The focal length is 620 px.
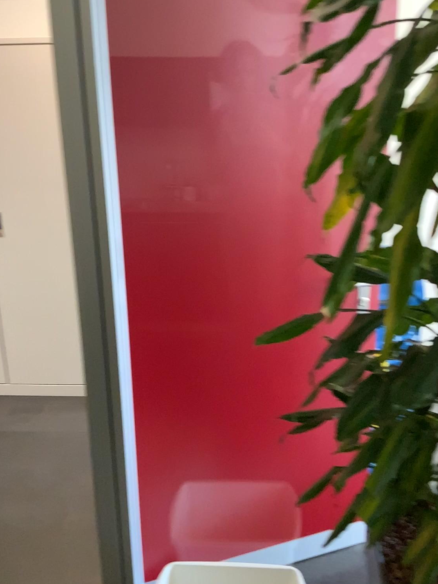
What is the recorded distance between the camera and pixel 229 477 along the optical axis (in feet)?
6.81

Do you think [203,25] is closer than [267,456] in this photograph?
Yes

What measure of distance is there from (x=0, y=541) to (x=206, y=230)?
4.89 feet

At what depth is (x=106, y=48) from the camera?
1.56 m

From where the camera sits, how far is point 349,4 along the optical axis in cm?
80

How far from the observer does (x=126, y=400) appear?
6.07ft

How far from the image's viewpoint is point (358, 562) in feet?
7.31

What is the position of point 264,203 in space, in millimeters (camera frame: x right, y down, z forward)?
(137, -261, 1851)

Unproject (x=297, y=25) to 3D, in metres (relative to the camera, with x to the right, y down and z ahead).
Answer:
(0.22, -0.74, 1.73)

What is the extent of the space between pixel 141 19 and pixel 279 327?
945mm

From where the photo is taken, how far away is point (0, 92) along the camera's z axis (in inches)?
122

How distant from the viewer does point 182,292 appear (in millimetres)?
1838

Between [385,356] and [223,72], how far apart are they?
98 centimetres

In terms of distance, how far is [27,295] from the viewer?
3418 mm

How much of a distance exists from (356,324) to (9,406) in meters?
2.89

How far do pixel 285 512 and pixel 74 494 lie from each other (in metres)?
0.96

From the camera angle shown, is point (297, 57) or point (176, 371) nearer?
point (297, 57)

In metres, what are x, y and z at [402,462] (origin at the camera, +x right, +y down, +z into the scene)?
(0.30, 0.27, 0.99)

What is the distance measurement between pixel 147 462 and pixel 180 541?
0.34m

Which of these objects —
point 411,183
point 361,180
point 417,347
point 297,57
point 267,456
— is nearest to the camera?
point 411,183

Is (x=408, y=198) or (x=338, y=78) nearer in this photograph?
(x=408, y=198)

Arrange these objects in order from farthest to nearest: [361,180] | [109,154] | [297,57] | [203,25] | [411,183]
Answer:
[297,57], [203,25], [109,154], [361,180], [411,183]

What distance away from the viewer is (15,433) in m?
3.17
